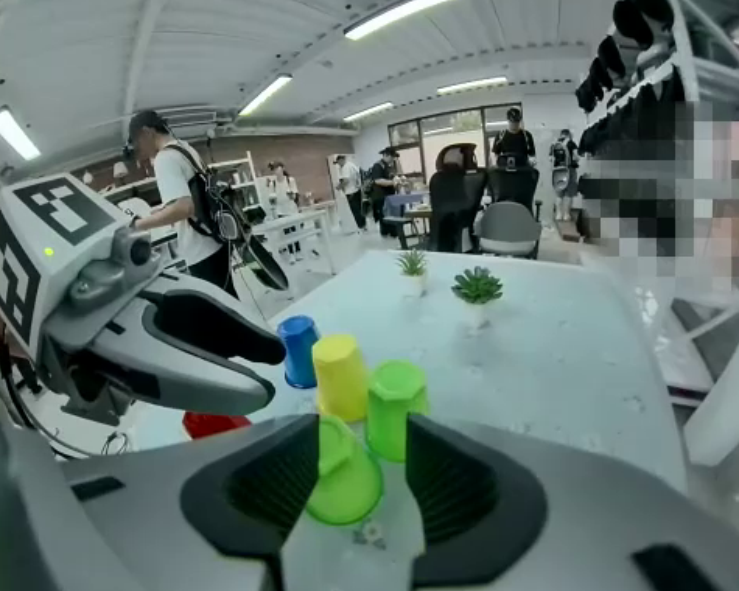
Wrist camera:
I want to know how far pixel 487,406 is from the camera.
0.22 meters

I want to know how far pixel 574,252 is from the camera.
2.39 meters

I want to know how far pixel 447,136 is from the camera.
4.67 meters

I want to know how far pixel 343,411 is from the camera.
0.23 meters

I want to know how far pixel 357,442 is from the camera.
0.14 meters

